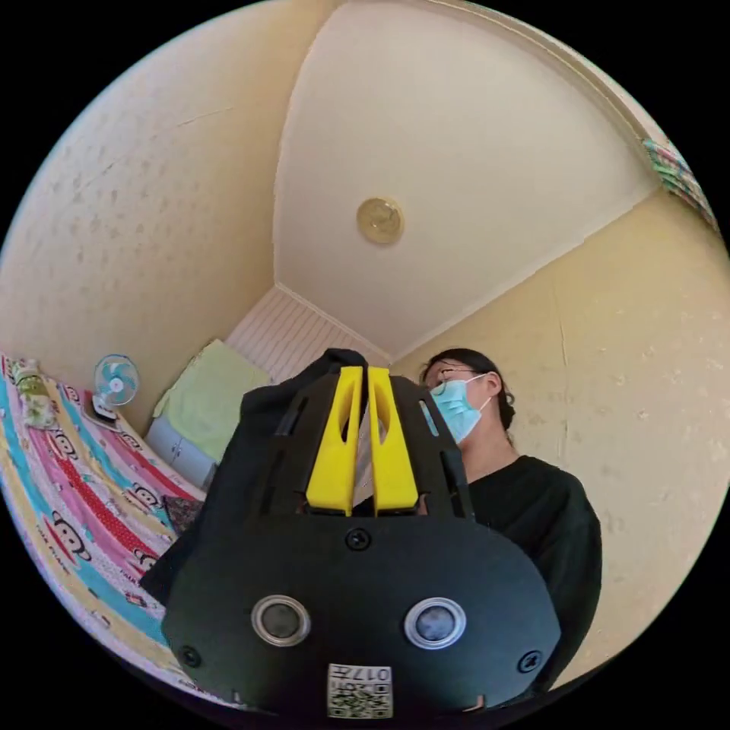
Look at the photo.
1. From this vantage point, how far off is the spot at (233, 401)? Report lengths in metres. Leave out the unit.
2.09
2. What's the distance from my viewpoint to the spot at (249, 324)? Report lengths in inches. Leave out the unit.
102
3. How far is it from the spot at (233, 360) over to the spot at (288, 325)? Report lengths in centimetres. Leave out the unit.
91
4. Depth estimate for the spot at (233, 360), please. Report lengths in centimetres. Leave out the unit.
223
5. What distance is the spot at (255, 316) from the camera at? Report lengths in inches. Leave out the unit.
104
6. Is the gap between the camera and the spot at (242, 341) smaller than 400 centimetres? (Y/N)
Y.
